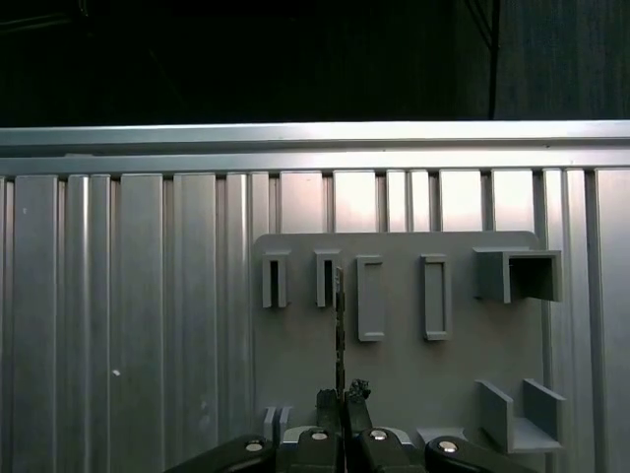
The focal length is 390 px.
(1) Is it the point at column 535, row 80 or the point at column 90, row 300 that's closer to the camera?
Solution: the point at column 90, row 300
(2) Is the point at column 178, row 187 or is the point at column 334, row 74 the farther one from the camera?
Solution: the point at column 334, row 74
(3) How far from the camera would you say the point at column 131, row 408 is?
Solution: ~11.2 inches
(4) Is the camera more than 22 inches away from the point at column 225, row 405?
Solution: no
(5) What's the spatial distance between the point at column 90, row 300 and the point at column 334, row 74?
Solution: ~39.6 inches
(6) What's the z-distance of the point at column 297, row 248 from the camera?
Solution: ~11.1 inches
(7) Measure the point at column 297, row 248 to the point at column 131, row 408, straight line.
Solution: ~6.7 inches
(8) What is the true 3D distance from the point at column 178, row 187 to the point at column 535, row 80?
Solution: ~47.0 inches
